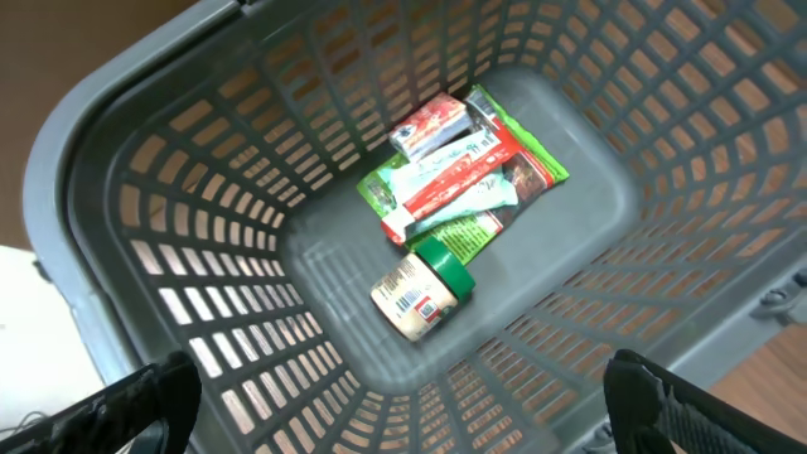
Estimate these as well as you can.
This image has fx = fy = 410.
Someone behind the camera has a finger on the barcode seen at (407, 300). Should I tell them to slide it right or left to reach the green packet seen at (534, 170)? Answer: right
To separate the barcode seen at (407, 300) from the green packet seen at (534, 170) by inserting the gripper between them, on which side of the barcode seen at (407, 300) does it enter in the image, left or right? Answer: right
